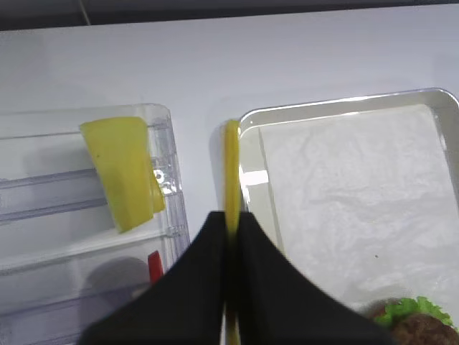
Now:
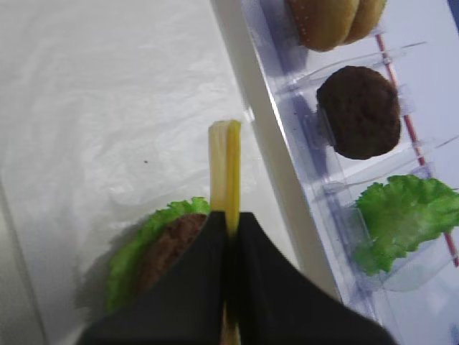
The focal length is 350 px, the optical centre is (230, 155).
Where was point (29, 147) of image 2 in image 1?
[301, 236]
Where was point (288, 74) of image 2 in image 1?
out of view
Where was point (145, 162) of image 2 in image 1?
[376, 256]
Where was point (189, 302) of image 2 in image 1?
on the gripper
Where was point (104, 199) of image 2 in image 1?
[346, 282]
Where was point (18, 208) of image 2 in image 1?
hidden
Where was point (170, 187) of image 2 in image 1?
[394, 279]
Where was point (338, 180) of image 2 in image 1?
out of view
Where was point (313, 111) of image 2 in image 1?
out of view
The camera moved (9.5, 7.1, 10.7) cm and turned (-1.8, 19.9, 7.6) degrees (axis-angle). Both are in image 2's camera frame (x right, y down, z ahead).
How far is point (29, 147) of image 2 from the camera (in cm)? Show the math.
In image 1: (301, 236)
Lens distortion: small
Without the rotation = (301, 236) rotated by (1.8, -19.9, -7.6) degrees = (188, 222)
Shift in x = 188 − 29 = 159 px
Pixels from centre = 188 − 230 = -42 px
Depth = (focal length × move right − pixels from centre × move ahead) ÷ shift = (350 × 9.5 − (-42) × 10.7) ÷ 159 = (3325 − (-449.4)) ÷ 159 = 3774.4 ÷ 159 = 23.7 cm
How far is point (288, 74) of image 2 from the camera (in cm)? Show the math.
In image 1: out of view, so can't triangulate
Estimated depth ≈ 36.8 cm
